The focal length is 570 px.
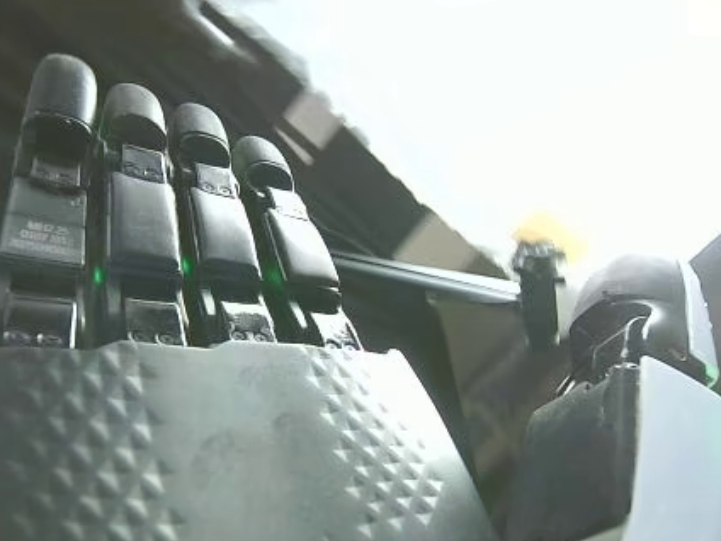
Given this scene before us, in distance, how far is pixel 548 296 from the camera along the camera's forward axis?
0.52 meters

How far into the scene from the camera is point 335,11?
530 mm

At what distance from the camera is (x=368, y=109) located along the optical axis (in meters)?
0.58

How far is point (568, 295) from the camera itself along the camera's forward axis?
0.52 meters

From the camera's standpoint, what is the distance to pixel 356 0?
0.53m

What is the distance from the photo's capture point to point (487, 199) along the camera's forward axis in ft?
2.13

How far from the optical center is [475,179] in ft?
2.08

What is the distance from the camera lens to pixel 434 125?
597mm
